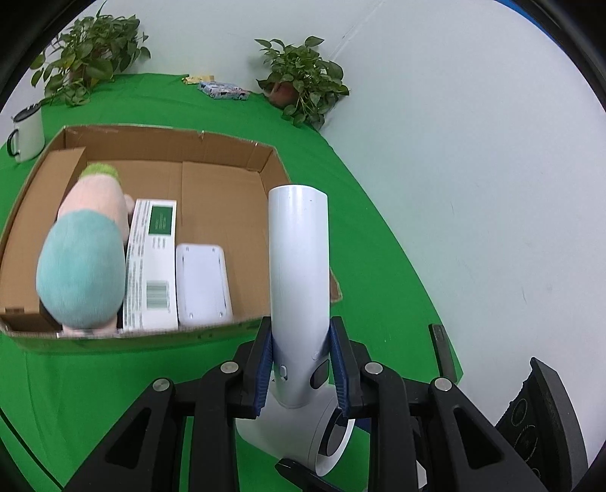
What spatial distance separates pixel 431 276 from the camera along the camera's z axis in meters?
0.633

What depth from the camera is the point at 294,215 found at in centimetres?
10.4

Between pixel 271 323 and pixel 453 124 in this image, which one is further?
pixel 453 124

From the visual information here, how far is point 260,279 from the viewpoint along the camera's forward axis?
36.0 cm

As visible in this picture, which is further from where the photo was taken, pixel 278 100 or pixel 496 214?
pixel 278 100

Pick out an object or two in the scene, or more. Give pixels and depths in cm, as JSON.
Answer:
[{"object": "cardboard box", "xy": [211, 145], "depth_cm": 40.9}, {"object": "white hair dryer", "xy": [299, 287], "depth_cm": 10.2}, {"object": "white carton", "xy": [153, 265], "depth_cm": 23.9}]

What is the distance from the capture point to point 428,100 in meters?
0.560

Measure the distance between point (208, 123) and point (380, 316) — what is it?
705 millimetres

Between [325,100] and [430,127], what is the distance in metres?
0.515

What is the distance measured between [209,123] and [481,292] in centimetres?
92.1

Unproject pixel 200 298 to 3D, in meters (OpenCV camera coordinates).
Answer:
(-0.129, 0.045, 0.272)

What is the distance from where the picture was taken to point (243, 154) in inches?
17.99

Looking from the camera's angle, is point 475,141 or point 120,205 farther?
point 475,141

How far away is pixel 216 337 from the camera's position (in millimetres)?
260

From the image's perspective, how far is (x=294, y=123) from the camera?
2.881 feet

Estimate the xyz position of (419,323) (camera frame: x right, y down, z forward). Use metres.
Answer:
(0.295, 0.156, 0.532)

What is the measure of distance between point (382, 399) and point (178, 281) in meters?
0.276

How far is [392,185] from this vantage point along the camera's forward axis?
729 mm
